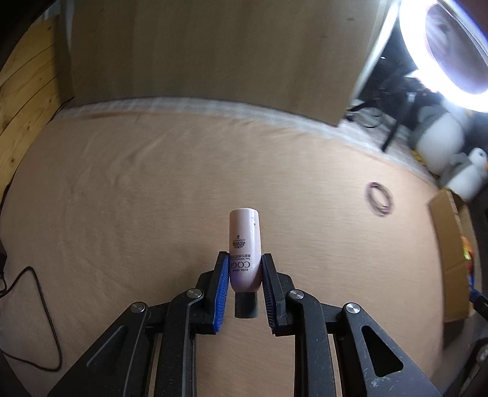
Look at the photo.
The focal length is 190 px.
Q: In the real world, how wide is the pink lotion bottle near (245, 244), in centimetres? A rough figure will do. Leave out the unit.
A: 2
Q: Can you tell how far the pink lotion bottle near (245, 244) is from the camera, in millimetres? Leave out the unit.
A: 113
